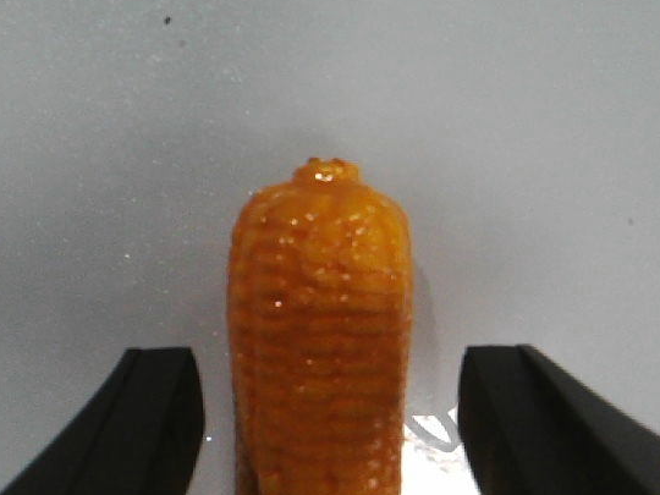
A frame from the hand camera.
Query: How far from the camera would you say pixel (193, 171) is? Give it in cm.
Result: Estimated at 16.5 centimetres.
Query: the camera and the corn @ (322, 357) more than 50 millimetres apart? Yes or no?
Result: yes
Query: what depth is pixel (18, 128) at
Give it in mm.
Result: Close to 163 millimetres.
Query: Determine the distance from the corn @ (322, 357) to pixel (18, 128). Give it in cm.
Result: I'd say 10.8 centimetres.
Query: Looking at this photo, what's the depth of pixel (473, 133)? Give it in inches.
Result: About 6.6 inches.
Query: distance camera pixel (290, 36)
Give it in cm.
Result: It's about 16.6 centimetres away.
